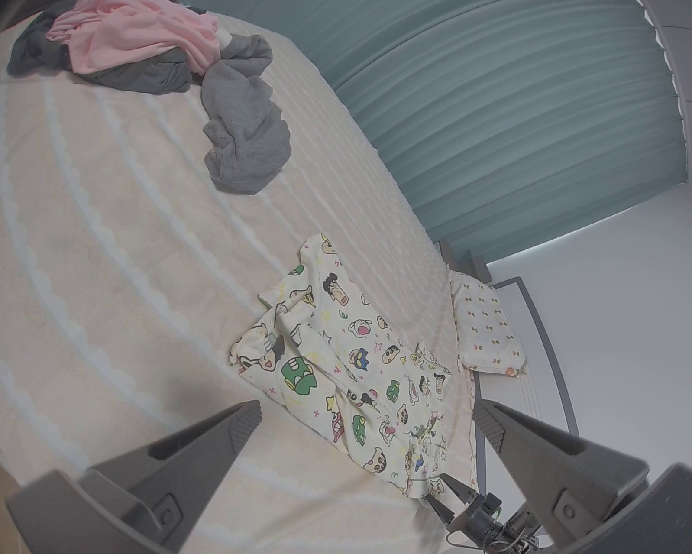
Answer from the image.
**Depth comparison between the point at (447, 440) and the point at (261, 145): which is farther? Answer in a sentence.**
Comparing the point at (261, 145) and the point at (447, 440), the more distant object is the point at (447, 440).

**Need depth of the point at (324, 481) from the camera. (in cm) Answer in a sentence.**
The distance from the camera to the point at (324, 481) is 21.8 centimeters.

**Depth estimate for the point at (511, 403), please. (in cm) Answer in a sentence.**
By my estimate, the point at (511, 403) is 81.2 centimeters from the camera.

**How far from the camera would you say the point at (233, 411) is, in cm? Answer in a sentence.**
The range from the camera to the point at (233, 411) is 7.6 centimeters.

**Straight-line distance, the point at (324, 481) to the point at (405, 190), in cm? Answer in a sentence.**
The segment joining the point at (324, 481) and the point at (405, 190) has a length of 161.5 centimeters.

